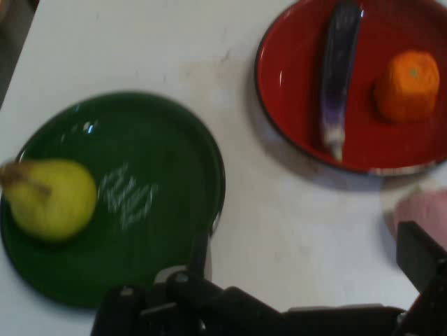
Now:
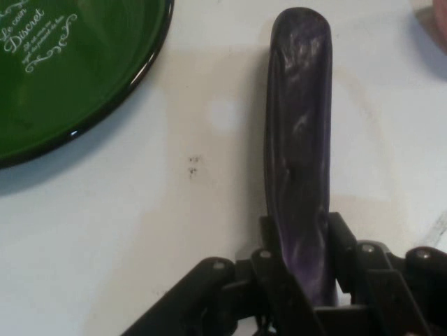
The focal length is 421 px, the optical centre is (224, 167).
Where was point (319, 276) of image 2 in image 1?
out of view
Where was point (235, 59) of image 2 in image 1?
[260, 232]
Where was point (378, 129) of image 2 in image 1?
[349, 298]
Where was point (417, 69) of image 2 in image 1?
[380, 257]
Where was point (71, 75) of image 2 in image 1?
[152, 232]
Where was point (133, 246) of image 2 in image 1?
out of view
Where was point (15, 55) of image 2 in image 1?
[115, 212]
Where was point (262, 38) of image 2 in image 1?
[279, 219]
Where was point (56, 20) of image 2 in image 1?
[143, 188]
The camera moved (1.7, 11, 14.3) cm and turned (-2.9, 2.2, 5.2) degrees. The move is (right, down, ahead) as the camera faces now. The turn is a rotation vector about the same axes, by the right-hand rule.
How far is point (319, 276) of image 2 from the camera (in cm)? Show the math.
Match in image 1: out of view, so can't triangulate
Depth ≈ 16.5 cm
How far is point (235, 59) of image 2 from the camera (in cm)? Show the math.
Match in image 1: (260, 232)
Lens distortion: small
Corrected for the turn = (260, 232) rotated by (2.9, -2.2, -5.2) degrees = (248, 207)
Disparity in y = 207 - 59 = 148 px
Pixels from centre = 207 - 167 = 40 px
Depth = (focal length × move down - pixels from centre × move ahead) / disparity = (421 × 11 - 40 × 14.3) / 148 = (4631 - 572) / 148 = 4059 / 148 = 27.4 cm
